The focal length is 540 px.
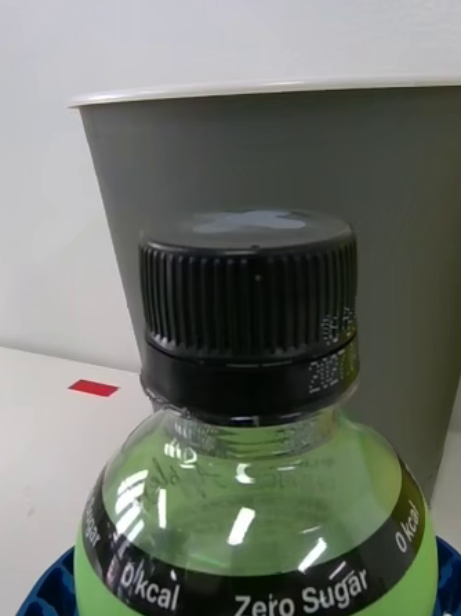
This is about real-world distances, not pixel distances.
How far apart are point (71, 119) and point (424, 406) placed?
0.36 meters

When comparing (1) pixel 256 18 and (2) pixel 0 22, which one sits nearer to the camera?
(1) pixel 256 18

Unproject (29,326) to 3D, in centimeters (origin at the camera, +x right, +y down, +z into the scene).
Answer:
(-20.8, 2.0, 57.2)

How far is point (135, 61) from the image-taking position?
41.1 centimetres

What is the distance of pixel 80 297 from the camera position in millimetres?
524

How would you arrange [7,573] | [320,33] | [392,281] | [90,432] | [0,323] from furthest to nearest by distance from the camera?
1. [0,323]
2. [90,432]
3. [320,33]
4. [7,573]
5. [392,281]

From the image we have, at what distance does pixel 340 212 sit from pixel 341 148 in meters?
0.02

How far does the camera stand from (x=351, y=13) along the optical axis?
1.103 feet

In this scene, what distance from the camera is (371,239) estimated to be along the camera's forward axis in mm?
197

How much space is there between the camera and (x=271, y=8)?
35.6cm

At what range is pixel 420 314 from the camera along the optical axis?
21.9 centimetres

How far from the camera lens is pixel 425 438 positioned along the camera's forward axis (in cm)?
26.2

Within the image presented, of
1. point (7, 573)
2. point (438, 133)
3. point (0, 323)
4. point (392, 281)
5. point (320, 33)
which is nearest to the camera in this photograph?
point (438, 133)

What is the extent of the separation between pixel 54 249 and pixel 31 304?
0.08 meters

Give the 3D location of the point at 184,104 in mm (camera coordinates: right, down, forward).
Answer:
(-15, -66, 184)

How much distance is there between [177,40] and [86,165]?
0.13 m

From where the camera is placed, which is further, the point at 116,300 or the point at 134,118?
the point at 116,300

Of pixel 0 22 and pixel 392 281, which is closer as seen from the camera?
pixel 392 281

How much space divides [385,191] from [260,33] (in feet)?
0.74

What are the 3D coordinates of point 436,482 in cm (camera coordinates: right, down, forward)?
(13.3, 11.3, 33.5)

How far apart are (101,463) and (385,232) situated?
0.27 m

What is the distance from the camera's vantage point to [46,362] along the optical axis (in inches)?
21.79

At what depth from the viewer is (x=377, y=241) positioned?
0.648 feet
